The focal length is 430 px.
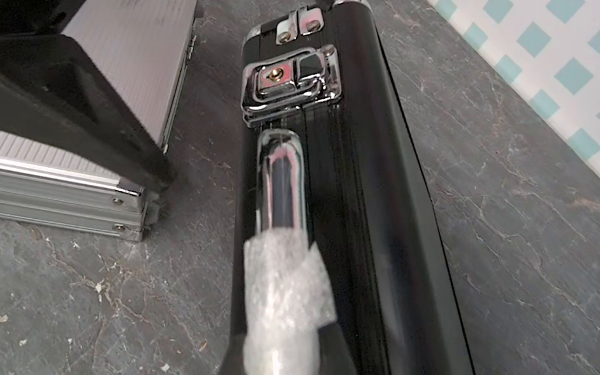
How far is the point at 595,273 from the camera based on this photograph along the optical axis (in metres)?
0.412

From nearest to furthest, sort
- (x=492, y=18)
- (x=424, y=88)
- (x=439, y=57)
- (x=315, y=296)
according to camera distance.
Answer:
(x=315, y=296), (x=424, y=88), (x=439, y=57), (x=492, y=18)

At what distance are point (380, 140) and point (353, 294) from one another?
0.158 ft

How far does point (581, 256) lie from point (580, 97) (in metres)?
0.191

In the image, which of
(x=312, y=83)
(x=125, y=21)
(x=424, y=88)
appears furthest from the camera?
(x=424, y=88)

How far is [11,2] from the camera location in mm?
133

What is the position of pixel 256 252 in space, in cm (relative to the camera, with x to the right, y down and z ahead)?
(-0.9, 1.2, 8.8)

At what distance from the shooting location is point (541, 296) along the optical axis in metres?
0.382

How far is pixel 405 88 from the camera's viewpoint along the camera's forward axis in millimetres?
467

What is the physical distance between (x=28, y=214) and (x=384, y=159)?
0.251 m

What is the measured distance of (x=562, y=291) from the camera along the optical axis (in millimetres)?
391

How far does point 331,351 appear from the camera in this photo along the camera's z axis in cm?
8.6

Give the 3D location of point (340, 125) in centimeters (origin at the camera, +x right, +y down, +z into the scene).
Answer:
(1.4, -2.1, 15.0)

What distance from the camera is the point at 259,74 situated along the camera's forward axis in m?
0.176

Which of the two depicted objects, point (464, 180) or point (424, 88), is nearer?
point (464, 180)

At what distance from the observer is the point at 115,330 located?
0.275 meters

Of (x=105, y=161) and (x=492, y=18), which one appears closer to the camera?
(x=105, y=161)

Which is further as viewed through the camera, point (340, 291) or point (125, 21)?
point (125, 21)

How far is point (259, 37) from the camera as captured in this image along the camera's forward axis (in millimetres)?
193

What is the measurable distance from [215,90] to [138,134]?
9.63 inches

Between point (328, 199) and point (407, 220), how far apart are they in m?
0.025

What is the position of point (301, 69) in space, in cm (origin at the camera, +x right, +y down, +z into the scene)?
(0.0, -4.5, 16.7)

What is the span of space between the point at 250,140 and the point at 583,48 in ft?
1.589
